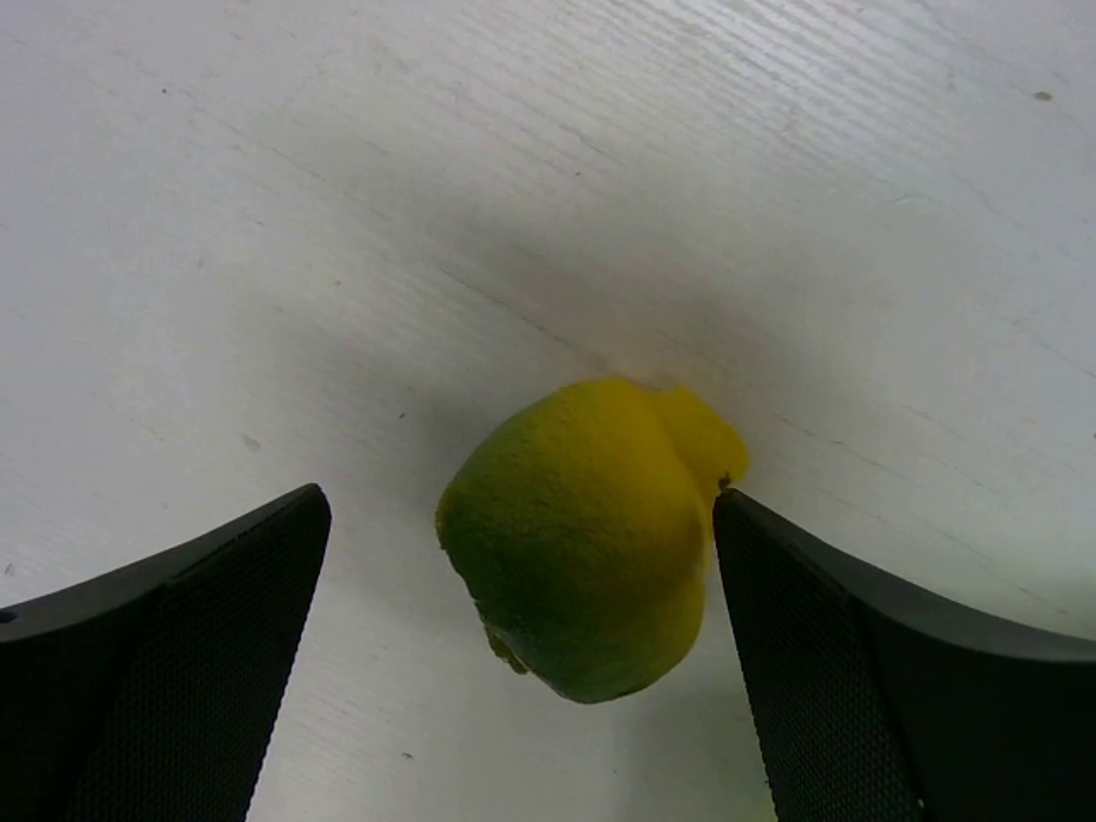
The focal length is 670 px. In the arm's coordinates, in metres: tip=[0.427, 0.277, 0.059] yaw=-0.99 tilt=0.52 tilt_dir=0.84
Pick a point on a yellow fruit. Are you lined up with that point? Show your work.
Yellow fruit: pixel (576, 518)
Going straight down, the gripper lands at: (520, 495)
Offset right in the image ~ 0.013 m
Offset up in the image ~ 0.003 m
Image right, in the arm's axes = (cos(yaw), sin(yaw)) = (cos(-0.99), sin(-0.99)) = (0.549, -0.836)
Image up, in the arm's axes = (-sin(yaw), cos(yaw)) = (0.836, 0.549)
Move = offset right * image right + offset up * image up = 0.013 * (0.549, -0.836) + 0.003 * (0.836, 0.549) = (0.010, -0.009) m
Goal = tip + move = (0.427, 0.277) + (0.010, -0.009) = (0.437, 0.268) m
Length of the move = sqrt(0.010**2 + (-0.009)**2) = 0.013 m
Lined up (within 0.02 m)? 0.013 < 0.02, so yes
